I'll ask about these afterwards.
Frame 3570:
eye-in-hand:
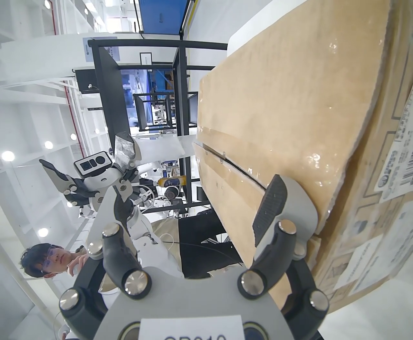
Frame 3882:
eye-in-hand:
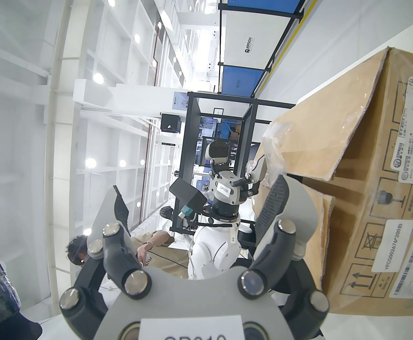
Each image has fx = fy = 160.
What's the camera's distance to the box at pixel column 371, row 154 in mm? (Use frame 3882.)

Depth: 117 mm.

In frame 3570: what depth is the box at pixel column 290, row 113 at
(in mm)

That's 96 mm.

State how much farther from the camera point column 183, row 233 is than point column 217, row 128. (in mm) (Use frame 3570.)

by 620 mm

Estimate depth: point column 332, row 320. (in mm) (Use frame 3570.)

Roughly 245 mm.

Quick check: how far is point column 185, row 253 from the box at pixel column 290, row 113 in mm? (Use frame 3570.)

About 840 mm, straight-line.

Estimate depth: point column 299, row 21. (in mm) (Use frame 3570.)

The camera is 84 mm from point column 299, row 21.

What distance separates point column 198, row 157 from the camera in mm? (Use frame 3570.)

Estimated at 333 mm.

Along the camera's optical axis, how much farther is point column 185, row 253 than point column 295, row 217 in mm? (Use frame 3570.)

Around 704 mm, I think.

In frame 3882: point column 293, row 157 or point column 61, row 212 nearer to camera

Point column 293, row 157, I think.

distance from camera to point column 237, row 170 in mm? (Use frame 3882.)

1081 mm or so.

